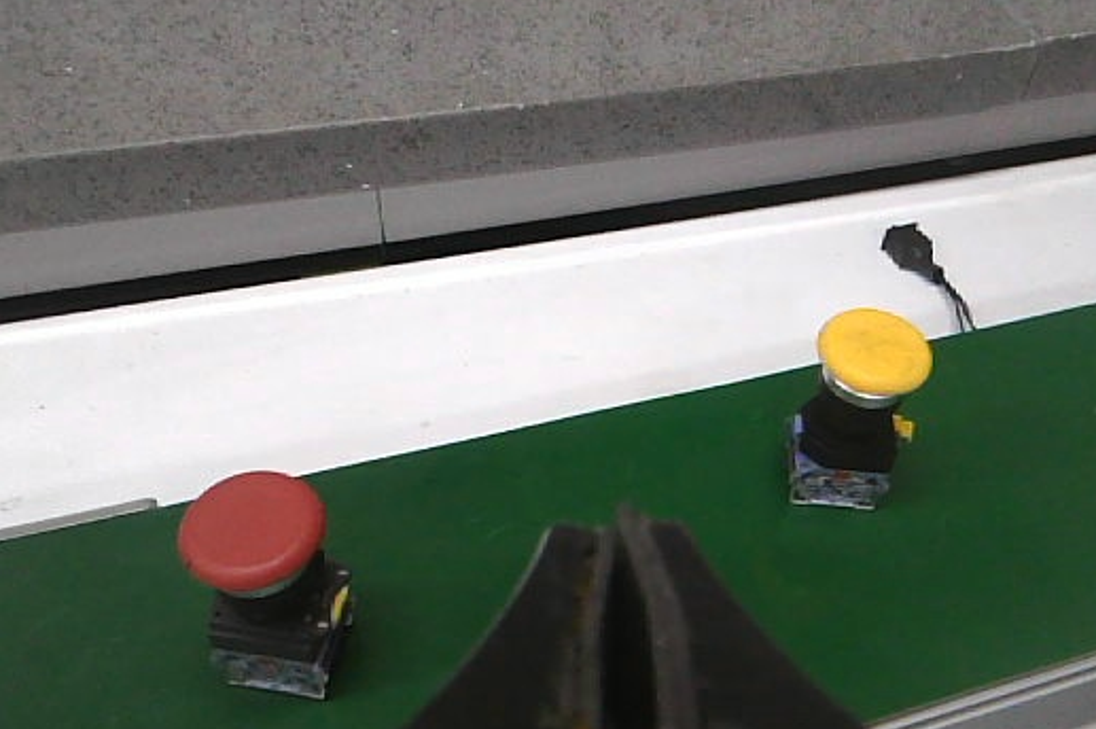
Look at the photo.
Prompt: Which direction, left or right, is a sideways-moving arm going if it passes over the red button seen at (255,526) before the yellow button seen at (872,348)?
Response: Right

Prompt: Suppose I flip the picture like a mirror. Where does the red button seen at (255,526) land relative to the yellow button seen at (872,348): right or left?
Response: Right

